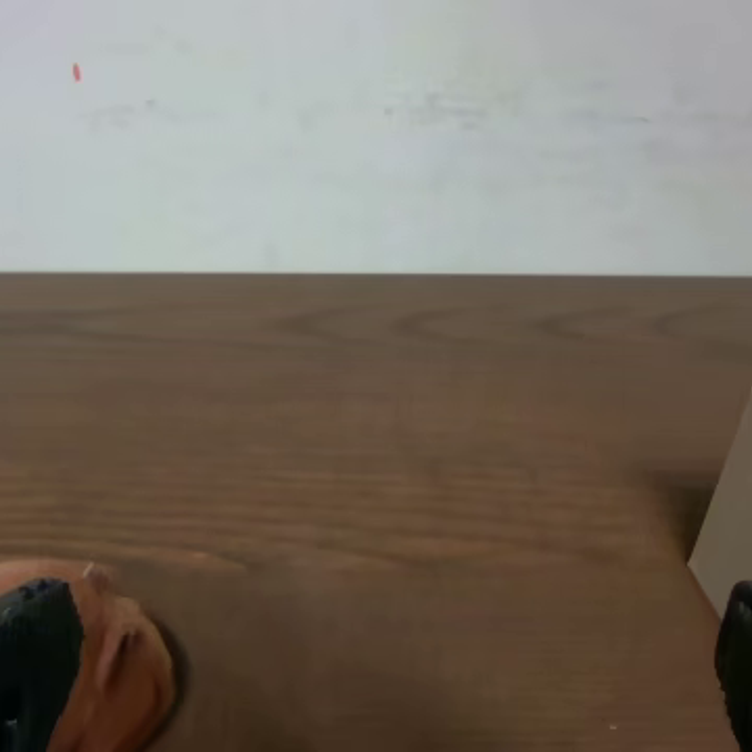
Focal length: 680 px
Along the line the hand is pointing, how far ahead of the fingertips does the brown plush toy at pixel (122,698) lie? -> It's 7.7 cm.
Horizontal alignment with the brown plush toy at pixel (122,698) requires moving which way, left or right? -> Left, judging by the image.
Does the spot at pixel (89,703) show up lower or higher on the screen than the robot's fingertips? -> In the picture, the spot at pixel (89,703) appears lower than the robot's fingertips.
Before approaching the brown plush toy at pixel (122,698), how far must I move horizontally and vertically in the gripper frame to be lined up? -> Shift 8.5 cm left and 11.4 cm down.
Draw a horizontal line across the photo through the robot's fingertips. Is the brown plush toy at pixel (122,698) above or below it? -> In the photo, the brown plush toy at pixel (122,698) is below the robot's fingertips.
